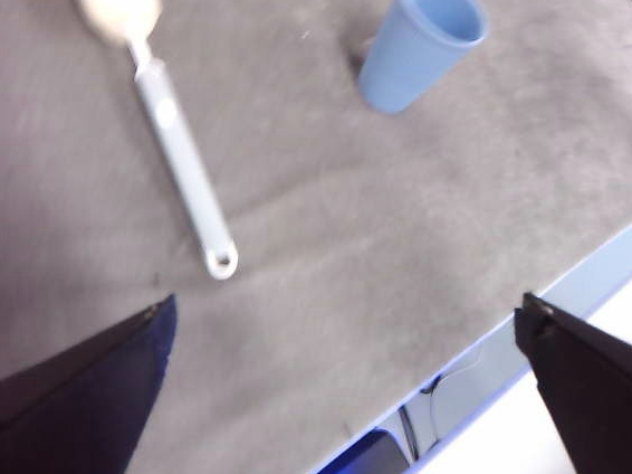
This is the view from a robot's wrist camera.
The arm's lateral step to align the jaws with the cup is 54 mm to the right.
The gripper's vertical error to the cup, expressed in its own frame, is 42 mm up.
Moving straight along its axis, the tool tip reaches the level of the cup after 313 mm.
